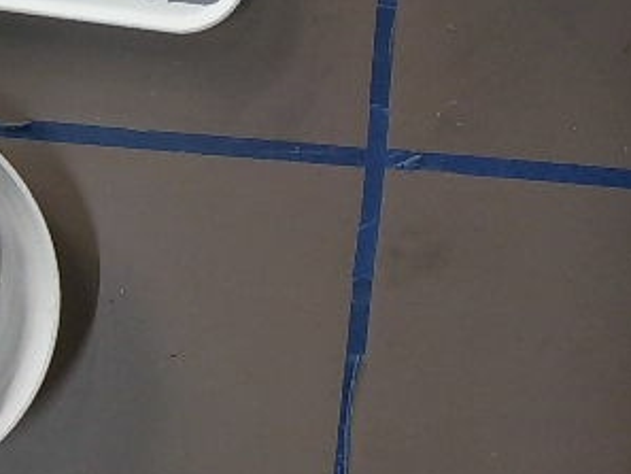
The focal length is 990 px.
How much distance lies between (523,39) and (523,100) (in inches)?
1.22

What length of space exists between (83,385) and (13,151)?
0.400 feet

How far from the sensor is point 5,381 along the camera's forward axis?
487 mm

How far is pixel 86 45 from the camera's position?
0.480 meters

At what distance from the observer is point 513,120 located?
496mm

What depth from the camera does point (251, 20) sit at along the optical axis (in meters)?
0.482

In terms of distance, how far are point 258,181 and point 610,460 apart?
9.11 inches

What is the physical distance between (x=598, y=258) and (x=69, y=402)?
0.908 feet

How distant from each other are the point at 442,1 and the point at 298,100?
88 mm

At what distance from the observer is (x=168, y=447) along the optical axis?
51.0 centimetres

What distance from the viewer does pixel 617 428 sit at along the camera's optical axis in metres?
0.520

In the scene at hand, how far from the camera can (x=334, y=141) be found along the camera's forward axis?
49.3 cm

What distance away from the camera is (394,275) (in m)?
0.504

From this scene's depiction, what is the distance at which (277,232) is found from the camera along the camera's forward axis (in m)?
0.498

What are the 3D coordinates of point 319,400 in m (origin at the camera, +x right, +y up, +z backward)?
(0.002, -0.082, -0.511)

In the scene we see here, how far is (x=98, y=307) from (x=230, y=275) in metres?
0.067

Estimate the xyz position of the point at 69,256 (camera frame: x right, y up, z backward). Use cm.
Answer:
(-12.3, -0.9, -49.4)

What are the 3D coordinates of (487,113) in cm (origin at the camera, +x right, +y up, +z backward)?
(8.7, 6.2, -49.5)
